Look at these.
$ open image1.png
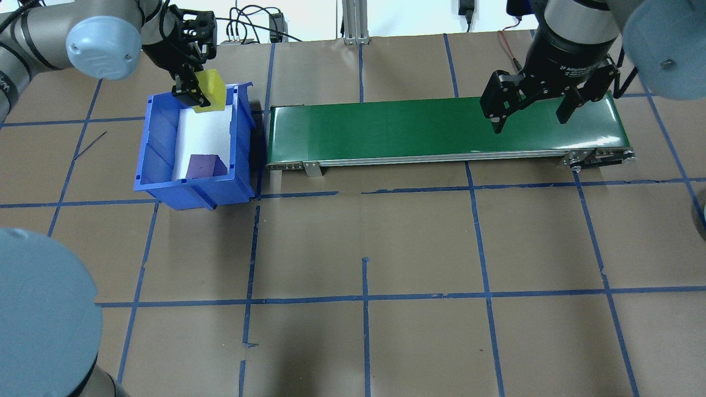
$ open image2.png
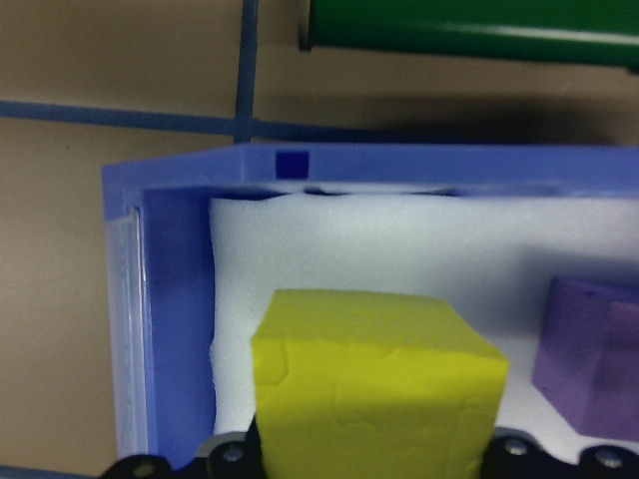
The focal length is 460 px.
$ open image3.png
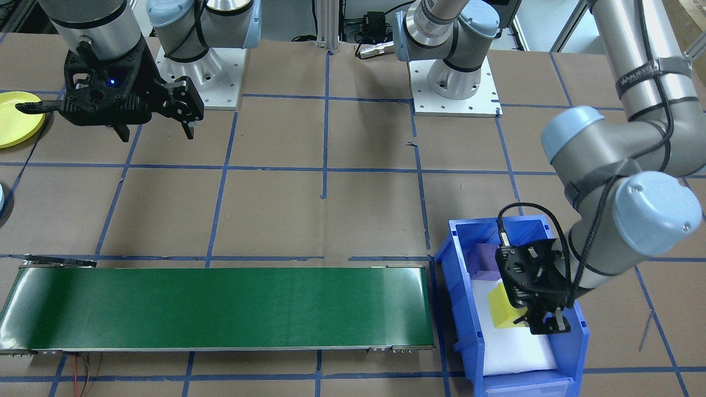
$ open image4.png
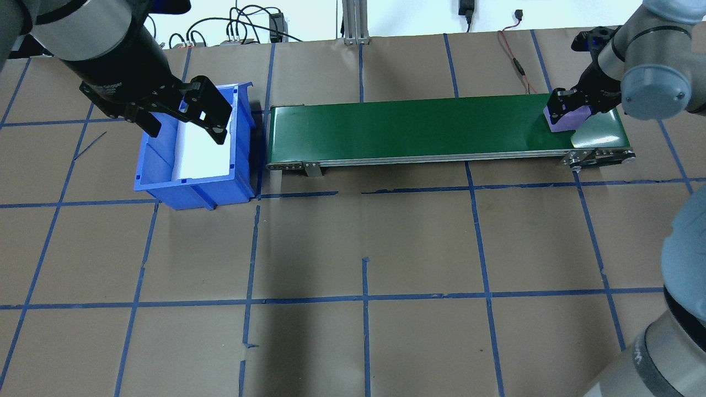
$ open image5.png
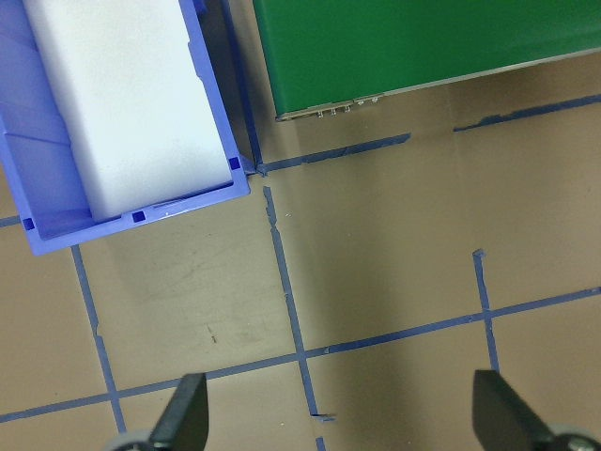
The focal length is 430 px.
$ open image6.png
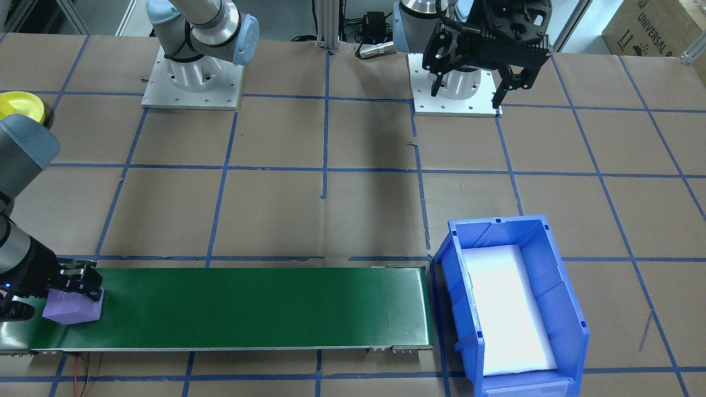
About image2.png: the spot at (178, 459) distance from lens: 9.3 in.
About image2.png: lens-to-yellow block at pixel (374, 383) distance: 4.2 in.
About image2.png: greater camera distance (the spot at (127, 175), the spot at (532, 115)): The spot at (532, 115).
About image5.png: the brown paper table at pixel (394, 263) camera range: 21.2 in.
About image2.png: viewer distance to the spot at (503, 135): 10.5 in.
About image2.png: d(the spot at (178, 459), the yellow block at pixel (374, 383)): 6.9 in.
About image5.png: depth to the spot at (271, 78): 17.7 in.
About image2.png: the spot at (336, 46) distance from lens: 8.3 in.
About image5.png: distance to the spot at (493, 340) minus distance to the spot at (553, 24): 4.2 in.
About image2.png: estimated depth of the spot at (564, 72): 10.3 in.
